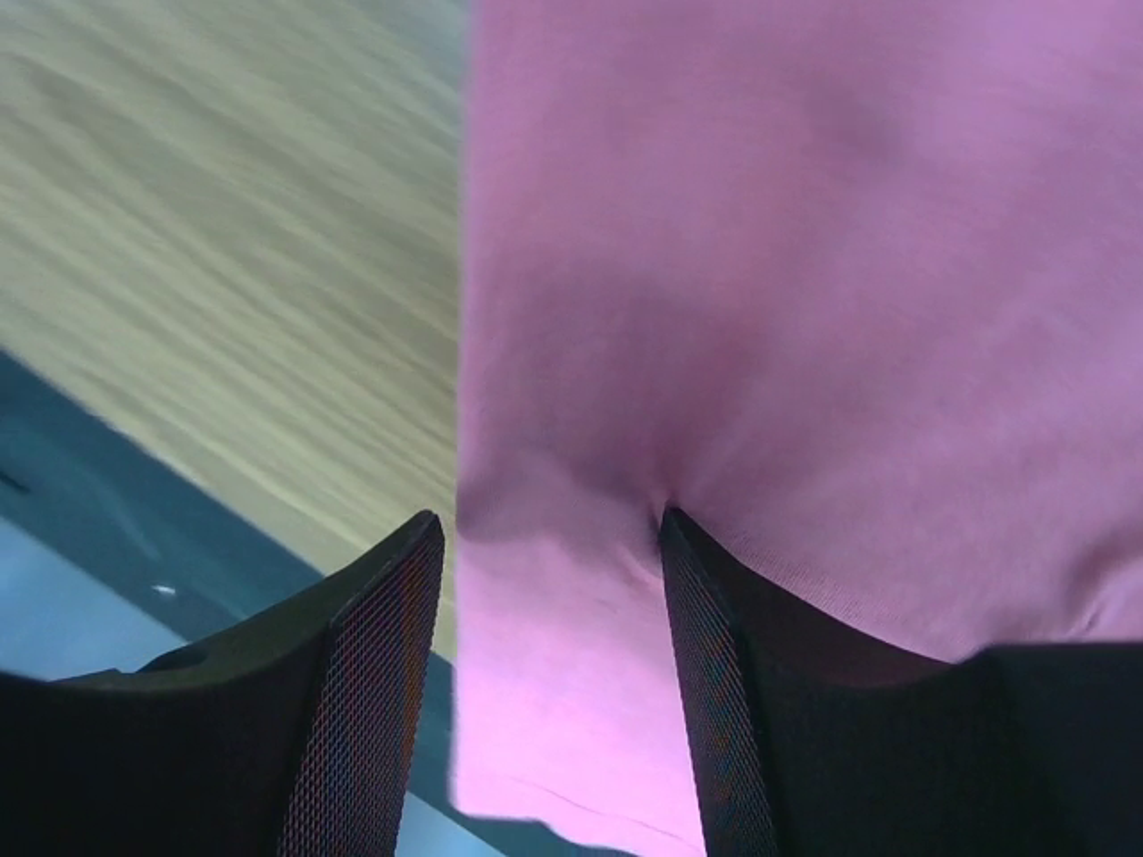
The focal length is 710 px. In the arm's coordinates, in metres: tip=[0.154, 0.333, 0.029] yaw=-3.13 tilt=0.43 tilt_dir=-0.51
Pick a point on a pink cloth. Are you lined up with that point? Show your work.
Pink cloth: pixel (804, 257)
Spot straight below the gripper: (566, 497)
Offset right in the picture ≈ 0.040 m
Offset up in the picture ≈ 0.062 m
Picture right, in the arm's axes = (cos(yaw), sin(yaw)) = (cos(-3.13), sin(-3.13)) = (-1.000, -0.012)
Picture up, in the arm's axes = (-sin(yaw), cos(yaw)) = (0.012, -1.000)
Move = offset right × picture right + offset up × picture up = 0.040 × (-1.000, -0.012) + 0.062 × (0.012, -1.000) = (-0.039, -0.062) m
New position = tip + move = (0.154, 0.333) + (-0.039, -0.062) = (0.115, 0.271) m
Length of the move = √((-0.039)² + (-0.062)²) = 0.073 m
Lined up (within 0.02 m)? 0.073 ≥ 0.02, so no
